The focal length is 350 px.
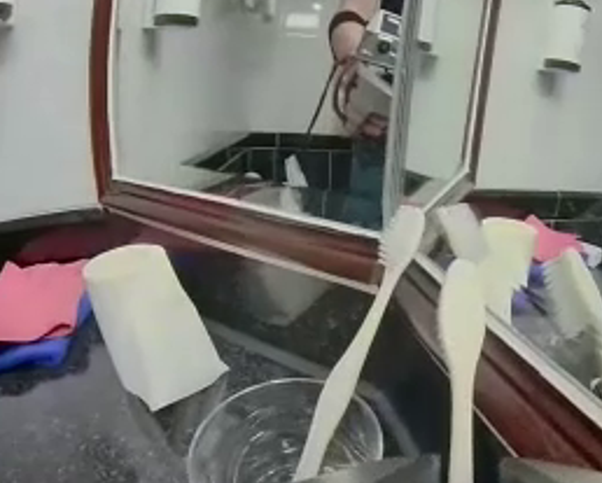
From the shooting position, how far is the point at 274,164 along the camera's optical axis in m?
1.578

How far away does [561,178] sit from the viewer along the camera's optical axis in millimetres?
560

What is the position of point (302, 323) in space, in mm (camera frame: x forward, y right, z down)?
(293, -1, 65)

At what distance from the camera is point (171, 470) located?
226mm

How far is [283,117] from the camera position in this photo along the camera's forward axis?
149.2 cm

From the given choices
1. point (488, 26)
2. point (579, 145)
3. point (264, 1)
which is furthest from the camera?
point (264, 1)

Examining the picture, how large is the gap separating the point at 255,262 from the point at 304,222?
0.216 feet

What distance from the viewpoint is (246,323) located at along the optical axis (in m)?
0.345

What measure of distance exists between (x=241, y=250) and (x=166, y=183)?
0.127m

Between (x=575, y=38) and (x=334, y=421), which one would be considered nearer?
(x=334, y=421)

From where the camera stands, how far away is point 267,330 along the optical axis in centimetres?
32.9

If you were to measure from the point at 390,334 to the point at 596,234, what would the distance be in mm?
779

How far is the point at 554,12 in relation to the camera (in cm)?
41.6

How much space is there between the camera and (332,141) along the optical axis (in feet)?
5.133

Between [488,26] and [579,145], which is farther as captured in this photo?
[579,145]

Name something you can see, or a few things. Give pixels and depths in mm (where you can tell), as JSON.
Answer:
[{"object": "pink cloth", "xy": [24, 297]}, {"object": "toothbrush", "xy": [451, 353], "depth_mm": 104}, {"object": "white roll", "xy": [152, 323], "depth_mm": 274}]

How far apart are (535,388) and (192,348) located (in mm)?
259

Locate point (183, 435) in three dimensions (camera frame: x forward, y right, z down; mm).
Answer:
(254, -95, 134)
